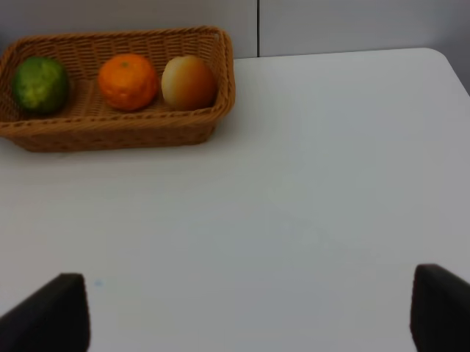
(1) Are my finger tips less than 30 in off from the light basket at pixel x=109, y=132?
Solution: yes
(2) Would the hand remain short of the fruit at pixel x=189, y=83 following a 7 in forward move along its axis?
Solution: yes
(3) Q: lateral offset of the fruit at pixel x=189, y=83 from the end effector's fingertips.
Solution: left by 2.2 in
